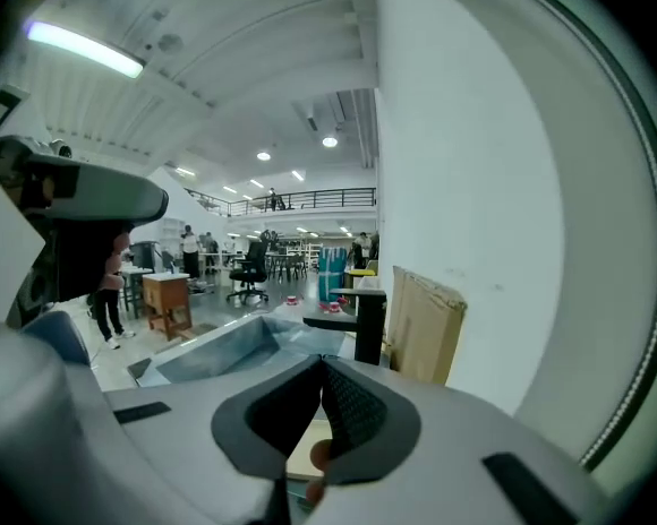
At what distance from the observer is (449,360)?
0.458ft

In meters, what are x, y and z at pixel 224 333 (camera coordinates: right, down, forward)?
(-0.322, 0.219, 0.457)

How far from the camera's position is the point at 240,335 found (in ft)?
1.701

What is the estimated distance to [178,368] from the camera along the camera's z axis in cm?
29.9

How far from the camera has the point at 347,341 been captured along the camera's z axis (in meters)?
0.453

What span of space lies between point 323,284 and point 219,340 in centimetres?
241.9

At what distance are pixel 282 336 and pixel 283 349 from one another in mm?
53

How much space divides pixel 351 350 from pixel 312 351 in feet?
0.757

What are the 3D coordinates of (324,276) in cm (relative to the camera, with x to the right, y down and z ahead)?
(-6.5, 23.5, 281.1)

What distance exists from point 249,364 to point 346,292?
1.487 feet

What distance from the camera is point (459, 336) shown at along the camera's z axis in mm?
134

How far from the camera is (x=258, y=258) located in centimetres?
265.0

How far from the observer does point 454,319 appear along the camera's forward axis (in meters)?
0.138

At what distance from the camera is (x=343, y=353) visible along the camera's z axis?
0.397 m

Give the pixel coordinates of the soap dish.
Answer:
(307, 453)
